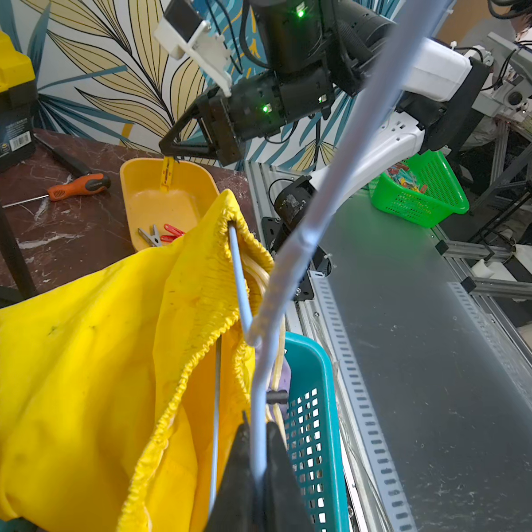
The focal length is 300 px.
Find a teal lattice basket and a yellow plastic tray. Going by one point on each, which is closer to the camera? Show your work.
Teal lattice basket: at (312, 429), depth ≈ 31.6 cm
Yellow plastic tray: at (174, 196), depth ≈ 60.5 cm
Compare the depths: 31.6 < 60.5
Answer: teal lattice basket
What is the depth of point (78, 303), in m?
0.252
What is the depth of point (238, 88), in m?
0.322
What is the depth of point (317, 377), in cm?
34.3
